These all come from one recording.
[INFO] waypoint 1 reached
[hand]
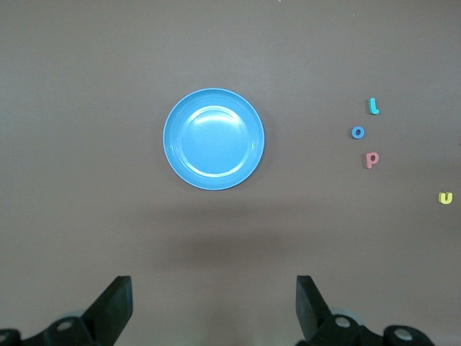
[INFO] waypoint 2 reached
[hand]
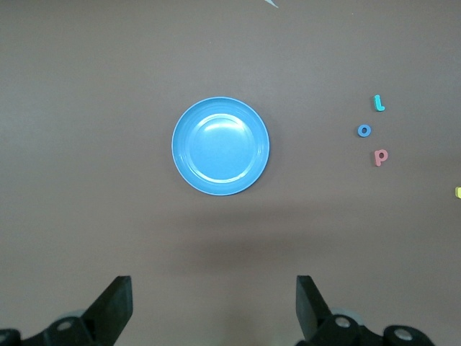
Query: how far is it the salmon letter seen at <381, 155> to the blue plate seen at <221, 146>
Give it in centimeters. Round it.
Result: 33 centimetres
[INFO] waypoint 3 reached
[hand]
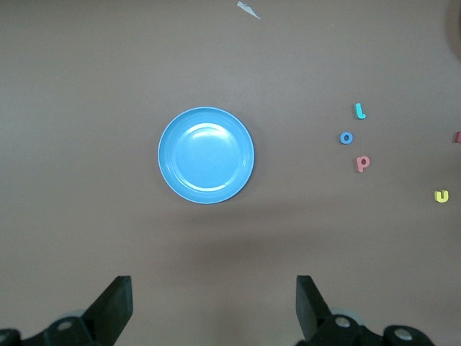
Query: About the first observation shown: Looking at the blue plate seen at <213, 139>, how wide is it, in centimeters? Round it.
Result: 20 centimetres
